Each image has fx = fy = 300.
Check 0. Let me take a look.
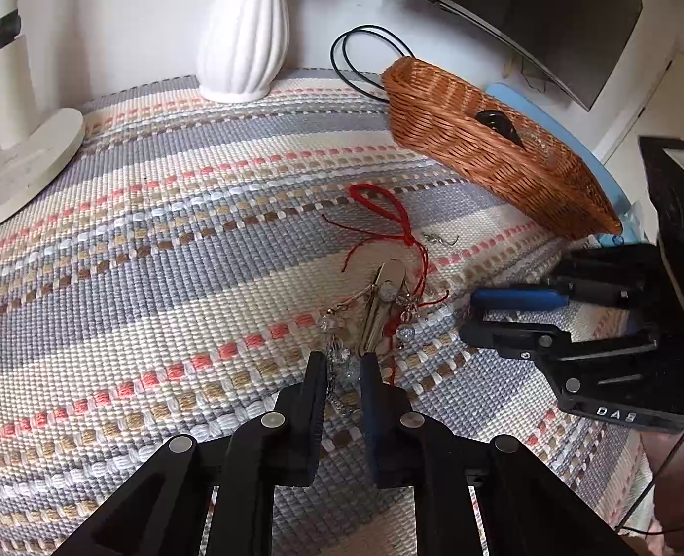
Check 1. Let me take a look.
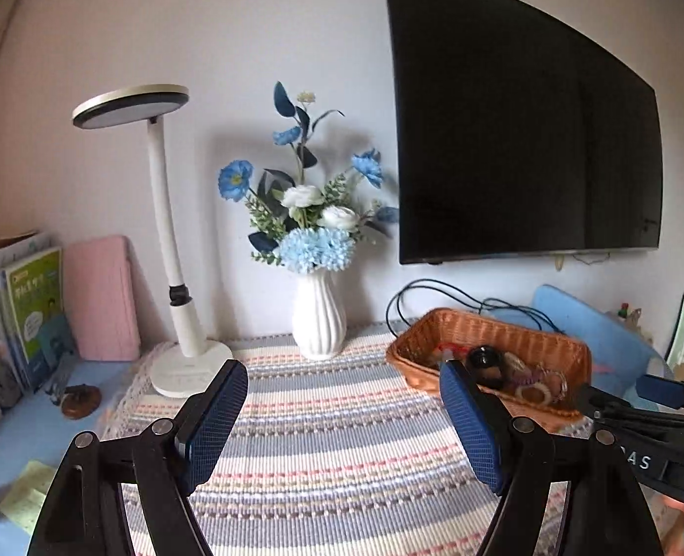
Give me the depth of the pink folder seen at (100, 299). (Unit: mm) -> 482
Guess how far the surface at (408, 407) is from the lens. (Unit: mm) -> 388
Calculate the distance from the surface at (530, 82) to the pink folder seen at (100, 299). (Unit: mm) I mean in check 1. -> 947
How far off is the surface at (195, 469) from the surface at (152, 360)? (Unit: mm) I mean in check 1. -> 541
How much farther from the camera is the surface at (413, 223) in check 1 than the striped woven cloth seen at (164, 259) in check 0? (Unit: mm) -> 323
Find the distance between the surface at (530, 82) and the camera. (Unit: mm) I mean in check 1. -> 401
